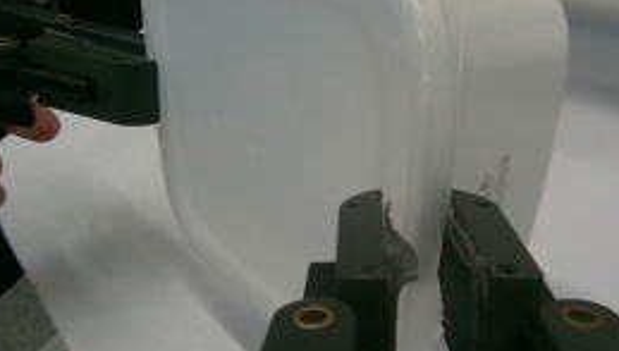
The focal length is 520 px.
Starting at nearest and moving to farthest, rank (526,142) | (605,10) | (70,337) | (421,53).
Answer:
(421,53)
(526,142)
(605,10)
(70,337)

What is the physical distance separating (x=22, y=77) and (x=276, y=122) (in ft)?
0.282

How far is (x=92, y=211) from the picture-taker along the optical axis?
350 millimetres

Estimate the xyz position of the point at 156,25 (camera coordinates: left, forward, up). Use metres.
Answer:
(0.049, 0.180, 0.049)

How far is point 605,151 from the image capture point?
212 millimetres

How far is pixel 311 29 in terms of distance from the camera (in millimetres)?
123

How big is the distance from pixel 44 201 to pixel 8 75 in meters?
0.225

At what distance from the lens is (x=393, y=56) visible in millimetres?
98

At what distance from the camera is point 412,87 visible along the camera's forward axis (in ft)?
0.316

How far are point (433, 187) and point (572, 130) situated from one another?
0.158 m

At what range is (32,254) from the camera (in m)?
0.346

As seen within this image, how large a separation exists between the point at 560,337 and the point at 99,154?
14.86 inches

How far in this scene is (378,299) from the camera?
7.4 cm

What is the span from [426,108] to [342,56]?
0.028 m

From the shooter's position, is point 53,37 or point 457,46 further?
point 53,37

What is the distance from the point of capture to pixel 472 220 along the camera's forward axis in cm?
9.1

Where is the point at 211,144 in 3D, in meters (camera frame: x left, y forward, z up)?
(0.033, 0.183, 0.010)

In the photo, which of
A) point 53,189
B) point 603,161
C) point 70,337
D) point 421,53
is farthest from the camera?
point 53,189

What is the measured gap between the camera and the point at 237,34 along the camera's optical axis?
154 mm

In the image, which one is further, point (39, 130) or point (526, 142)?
point (39, 130)

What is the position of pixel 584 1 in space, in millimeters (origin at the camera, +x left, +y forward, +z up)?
(-141, 255, 89)

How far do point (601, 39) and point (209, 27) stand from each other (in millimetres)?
201

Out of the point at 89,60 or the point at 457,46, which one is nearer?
the point at 457,46
